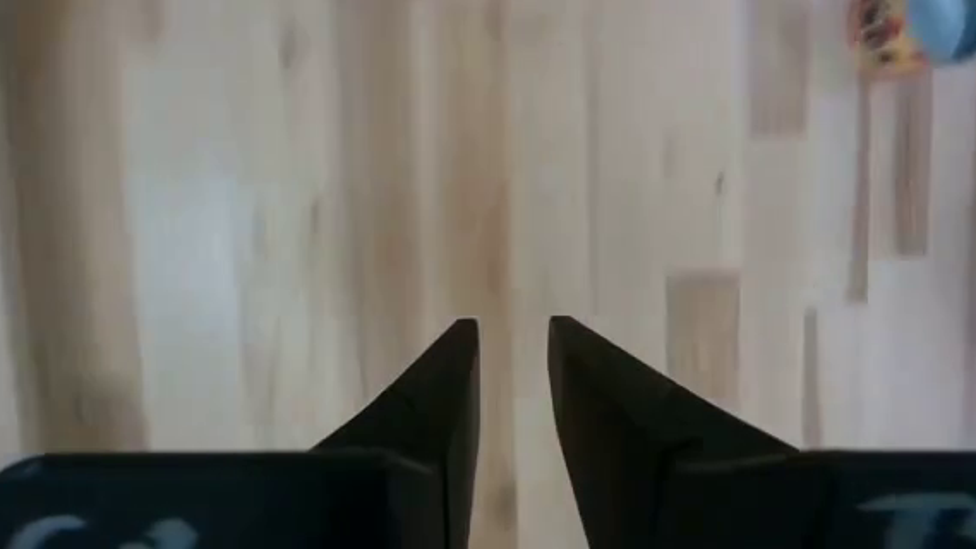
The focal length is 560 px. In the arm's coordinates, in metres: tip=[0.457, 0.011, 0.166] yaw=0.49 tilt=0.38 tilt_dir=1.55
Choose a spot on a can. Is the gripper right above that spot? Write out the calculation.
Can: pixel (927, 0)
Where the gripper would land: (420, 278)
Offset right in the picture: about 0.264 m
Offset up in the picture: about 0.142 m
Picture right, in the arm's axes = (cos(yaw), sin(yaw)) = (cos(0.49), sin(0.49)) = (0.882, 0.471)
Picture up, in the arm's axes = (-sin(yaw), cos(yaw)) = (-0.471, 0.882)
Move = offset right * picture right + offset up * picture up = 0.264 * (0.882, 0.471) + 0.142 * (-0.471, 0.882) = (0.166, 0.250) m
New position = tip + move = (0.457, 0.011) + (0.166, 0.250) = (0.623, 0.261) m
Length of the move = sqrt(0.166^2 + 0.250^2) = 0.300 m
Lined up (within 0.02 m)? 0.300 >= 0.02, so no
